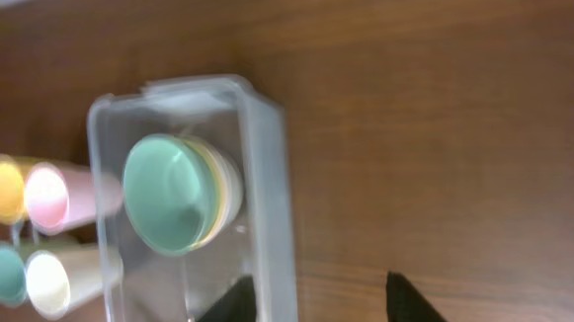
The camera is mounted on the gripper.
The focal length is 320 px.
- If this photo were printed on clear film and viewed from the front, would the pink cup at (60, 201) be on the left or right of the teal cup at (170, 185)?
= left
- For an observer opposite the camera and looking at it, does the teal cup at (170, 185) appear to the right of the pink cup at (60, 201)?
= no
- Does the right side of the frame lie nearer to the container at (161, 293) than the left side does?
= no
